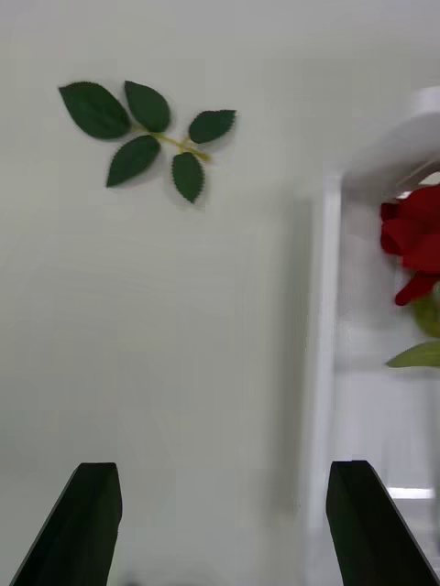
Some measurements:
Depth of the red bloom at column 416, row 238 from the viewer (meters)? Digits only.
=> 0.265
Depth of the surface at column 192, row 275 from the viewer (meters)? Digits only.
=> 0.319
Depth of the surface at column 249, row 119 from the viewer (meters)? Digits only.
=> 0.313
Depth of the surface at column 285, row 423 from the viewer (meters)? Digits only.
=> 0.318
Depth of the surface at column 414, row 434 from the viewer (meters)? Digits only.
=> 0.304
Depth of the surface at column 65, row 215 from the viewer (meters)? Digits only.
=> 0.325
